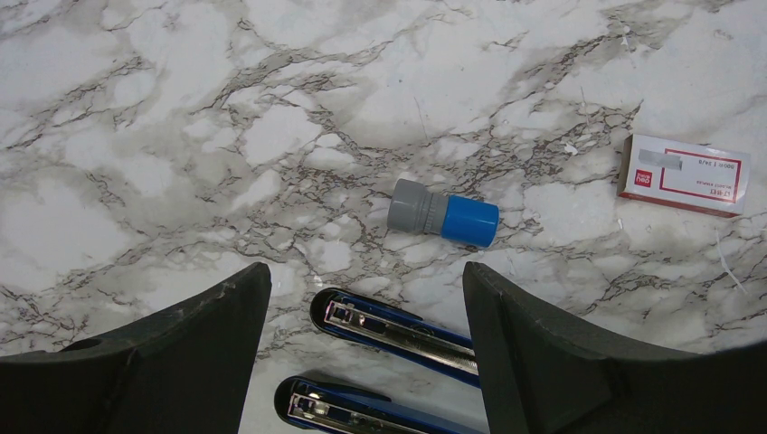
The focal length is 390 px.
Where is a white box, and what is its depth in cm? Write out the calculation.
Position in the image: (680, 175)
Edges: (678, 207), (689, 144)
Span in pixels = sqrt((689 - 678)^2 + (207 - 144)^2) = 64 px
Physical span: about 4.0 cm
Depth = focal length * physical span / span in pixels = 390 * 4.0 / 64 = 24.4 cm
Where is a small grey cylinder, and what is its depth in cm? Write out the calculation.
Position in the image: (419, 207)
Edges: (390, 202), (444, 215)
Span in pixels = sqrt((444 - 390)^2 + (215 - 202)^2) = 56 px
Physical span: about 3.3 cm
Depth = focal length * physical span / span in pixels = 390 * 3.3 / 56 = 23.0 cm
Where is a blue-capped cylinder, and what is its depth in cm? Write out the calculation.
Position in the image: (459, 217)
Edges: (391, 202), (497, 227)
Span in pixels = sqrt((497 - 391)^2 + (227 - 202)^2) = 109 px
Physical span: about 6.4 cm
Depth = focal length * physical span / span in pixels = 390 * 6.4 / 109 = 22.9 cm
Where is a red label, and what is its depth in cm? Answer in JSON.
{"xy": [643, 180], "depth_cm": 24.0}
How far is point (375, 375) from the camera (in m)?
0.249
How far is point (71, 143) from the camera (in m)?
0.298
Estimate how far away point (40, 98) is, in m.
0.307
